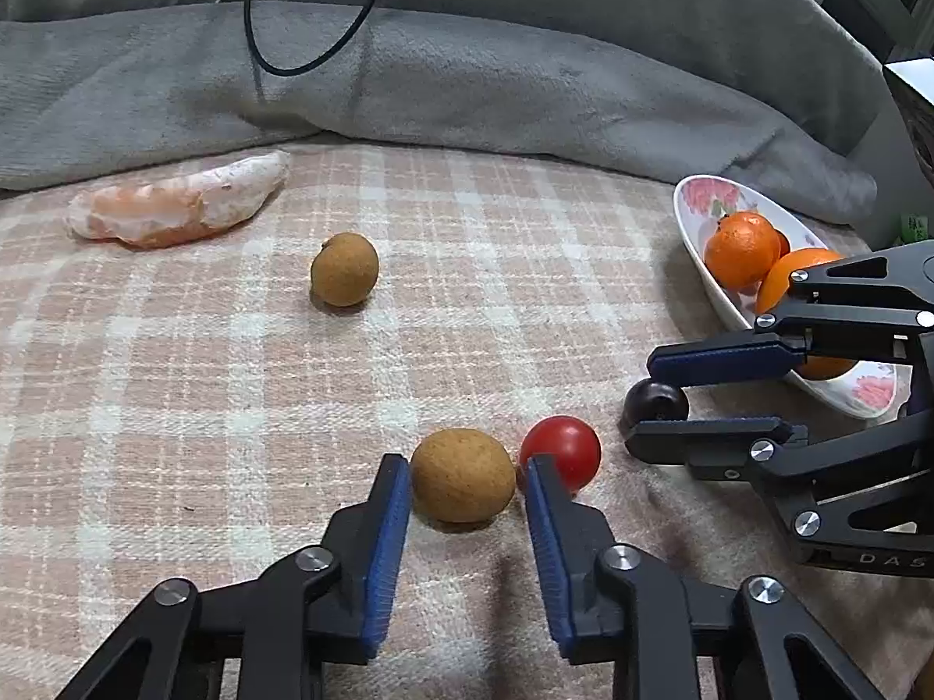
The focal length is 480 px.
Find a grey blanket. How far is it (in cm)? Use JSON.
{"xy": [587, 98], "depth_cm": 25.9}
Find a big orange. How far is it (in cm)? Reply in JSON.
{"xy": [744, 246], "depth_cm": 20.2}
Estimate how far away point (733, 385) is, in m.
0.204
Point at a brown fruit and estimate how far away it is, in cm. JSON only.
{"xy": [345, 268], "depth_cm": 16.2}
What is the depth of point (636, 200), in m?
0.285
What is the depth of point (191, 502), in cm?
11.5
